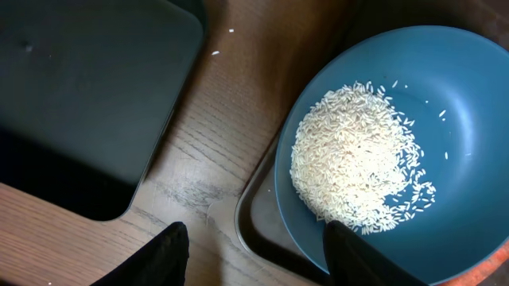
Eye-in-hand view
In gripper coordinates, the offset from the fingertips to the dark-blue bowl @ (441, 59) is 14.1 centimeters right, 4.4 centimeters up and 13.2 centimeters forward.
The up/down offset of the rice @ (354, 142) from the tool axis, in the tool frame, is 2.5 centimeters down.
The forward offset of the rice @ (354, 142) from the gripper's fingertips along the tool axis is 12.9 centimeters.
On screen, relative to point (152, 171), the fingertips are lower.
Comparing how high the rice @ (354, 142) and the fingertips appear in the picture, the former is higher.
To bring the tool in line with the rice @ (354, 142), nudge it right.
